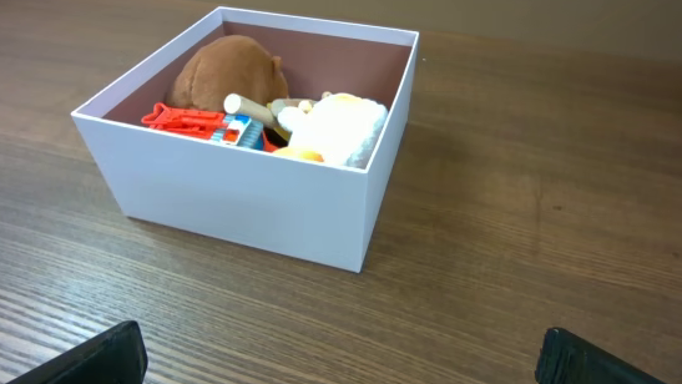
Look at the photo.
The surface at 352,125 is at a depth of 28.2 cm.
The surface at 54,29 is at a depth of 57.3 cm.
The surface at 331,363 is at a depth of 23.6 cm.
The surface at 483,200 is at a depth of 33.3 cm.
